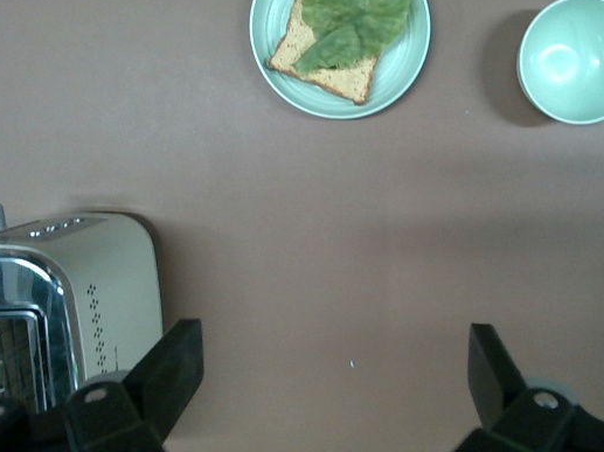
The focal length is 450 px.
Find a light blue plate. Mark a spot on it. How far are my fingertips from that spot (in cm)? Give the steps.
Where the fingertips would meet: at (336, 347), depth ≈ 16.4 cm
Light blue plate: at (398, 67), depth ≈ 51.4 cm
Ahead = object depth - fingertip depth = 51.4 - 16.4 = 35.0 cm
Right of the fingertips ≈ 4.9 cm
Down from the fingertips ≈ -18.7 cm
Total distance = sqrt(ahead^2 + right^2 + down^2) = sqrt(35.0^2 + 4.9^2 + (-18.7)^2) = 40.0 cm
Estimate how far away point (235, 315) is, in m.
0.550
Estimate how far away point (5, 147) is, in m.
0.525
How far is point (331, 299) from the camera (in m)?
0.550
